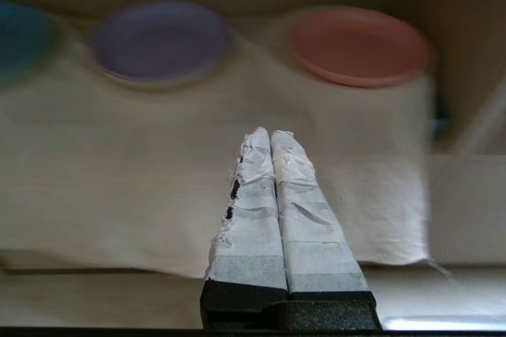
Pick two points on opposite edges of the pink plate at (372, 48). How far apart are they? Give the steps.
Actual size ≈ 19.8 cm
Opposite edges: (290, 38), (428, 56)
Size in pixels = √((428 - 290)² + (56 - 38)²) = 139 px
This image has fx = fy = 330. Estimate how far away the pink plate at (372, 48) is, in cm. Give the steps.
Distance = focal length · actual size / size in pixels = 330 · 19.8 / 139 = 47.0 cm
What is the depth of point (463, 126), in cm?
43.6
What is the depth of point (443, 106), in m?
0.46
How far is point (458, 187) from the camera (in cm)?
51.0
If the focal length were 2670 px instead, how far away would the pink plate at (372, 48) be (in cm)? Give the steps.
Distance = focal length · actual size / size in pixels = 2670 · 19.8 / 139 = 380.3 cm
